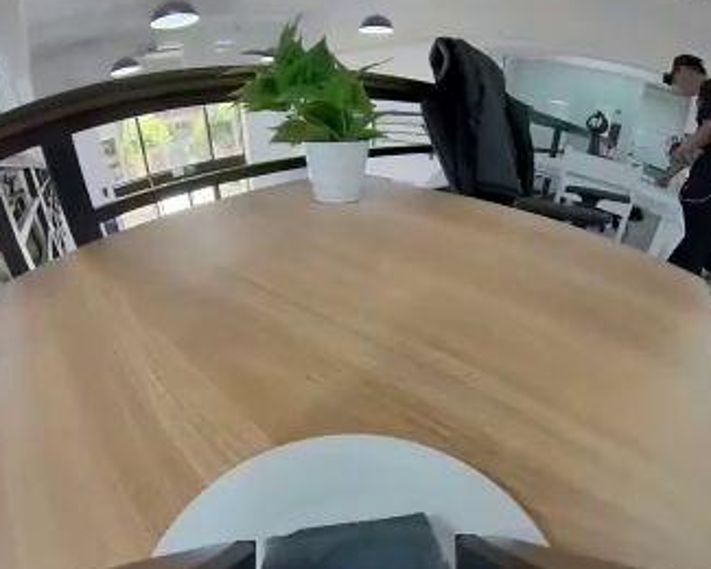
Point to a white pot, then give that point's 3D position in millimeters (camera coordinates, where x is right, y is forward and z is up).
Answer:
(337,173), at (-27, 540, 177)

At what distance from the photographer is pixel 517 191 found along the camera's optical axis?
112.5 cm

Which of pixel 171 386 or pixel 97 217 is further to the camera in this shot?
pixel 97 217

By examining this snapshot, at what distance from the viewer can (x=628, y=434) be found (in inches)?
5.71

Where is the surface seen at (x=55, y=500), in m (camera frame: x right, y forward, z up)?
(-0.155, 0.108, -0.096)

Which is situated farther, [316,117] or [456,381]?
[316,117]

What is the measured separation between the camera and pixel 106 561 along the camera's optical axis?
0.086 metres

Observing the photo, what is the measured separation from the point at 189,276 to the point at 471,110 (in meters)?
1.041

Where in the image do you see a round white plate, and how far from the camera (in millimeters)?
(316,482), 122 millimeters

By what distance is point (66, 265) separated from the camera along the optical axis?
406 millimetres

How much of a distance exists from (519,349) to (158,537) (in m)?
0.241

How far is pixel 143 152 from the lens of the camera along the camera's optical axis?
6130mm

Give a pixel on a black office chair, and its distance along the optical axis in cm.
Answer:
(475, 112), 103.5 cm

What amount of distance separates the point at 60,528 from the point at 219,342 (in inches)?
6.00

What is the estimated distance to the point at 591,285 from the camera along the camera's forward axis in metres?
0.320

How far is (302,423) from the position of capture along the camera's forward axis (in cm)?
15.9

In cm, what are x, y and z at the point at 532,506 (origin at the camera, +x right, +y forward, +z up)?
(8.0, 11.2, -9.3)

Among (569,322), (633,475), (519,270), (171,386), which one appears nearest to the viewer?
(633,475)

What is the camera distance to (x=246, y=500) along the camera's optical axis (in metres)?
0.112

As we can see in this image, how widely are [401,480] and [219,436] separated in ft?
0.314
